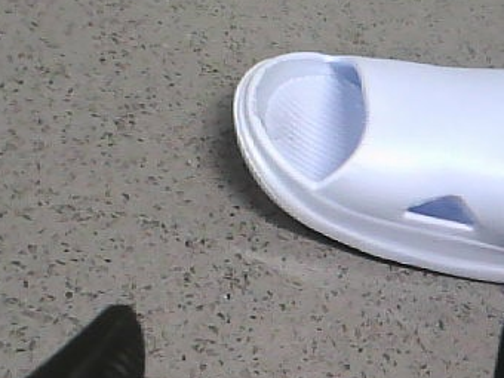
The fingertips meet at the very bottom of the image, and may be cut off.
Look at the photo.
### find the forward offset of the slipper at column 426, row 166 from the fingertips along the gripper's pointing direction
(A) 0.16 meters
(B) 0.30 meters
A

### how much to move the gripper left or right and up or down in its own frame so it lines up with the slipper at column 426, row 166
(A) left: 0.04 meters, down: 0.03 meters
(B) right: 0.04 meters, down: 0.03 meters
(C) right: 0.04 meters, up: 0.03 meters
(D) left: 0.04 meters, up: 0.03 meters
B

